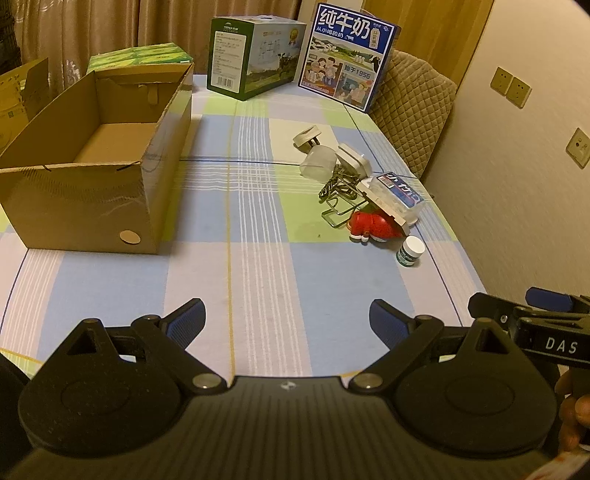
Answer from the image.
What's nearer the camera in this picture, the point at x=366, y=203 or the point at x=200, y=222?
the point at x=200, y=222
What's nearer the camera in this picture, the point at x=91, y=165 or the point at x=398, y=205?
the point at x=91, y=165
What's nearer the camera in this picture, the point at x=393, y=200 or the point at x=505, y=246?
the point at x=393, y=200
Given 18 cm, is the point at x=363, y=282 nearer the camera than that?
no
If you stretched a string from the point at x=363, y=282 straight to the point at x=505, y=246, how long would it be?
72.4 cm
